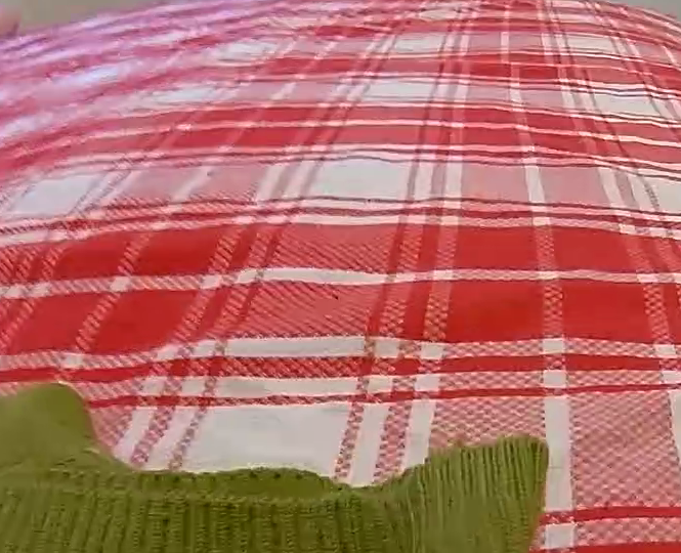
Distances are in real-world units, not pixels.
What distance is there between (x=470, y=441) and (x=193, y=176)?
209 millimetres

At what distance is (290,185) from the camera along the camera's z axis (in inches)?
11.53

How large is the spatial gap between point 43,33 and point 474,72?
0.957 m

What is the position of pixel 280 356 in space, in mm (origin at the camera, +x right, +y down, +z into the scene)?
(-19, 24, 192)

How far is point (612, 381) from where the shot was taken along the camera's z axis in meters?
0.170

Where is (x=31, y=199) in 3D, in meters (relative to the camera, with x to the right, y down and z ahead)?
(-0.166, -0.051, 0.312)

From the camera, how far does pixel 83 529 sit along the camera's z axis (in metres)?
0.128

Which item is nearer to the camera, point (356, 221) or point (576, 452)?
point (576, 452)

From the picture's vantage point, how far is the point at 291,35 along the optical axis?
634mm

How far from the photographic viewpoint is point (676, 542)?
123 millimetres

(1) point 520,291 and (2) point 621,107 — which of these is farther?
(2) point 621,107

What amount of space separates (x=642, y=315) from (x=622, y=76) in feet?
1.121

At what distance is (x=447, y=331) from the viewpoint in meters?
0.195

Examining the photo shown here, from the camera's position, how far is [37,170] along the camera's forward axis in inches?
13.66

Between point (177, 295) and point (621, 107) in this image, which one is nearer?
point (177, 295)

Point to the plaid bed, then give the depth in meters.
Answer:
(534, 254), 0.231 meters

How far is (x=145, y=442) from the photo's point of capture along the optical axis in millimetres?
167

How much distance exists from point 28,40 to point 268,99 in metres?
0.868
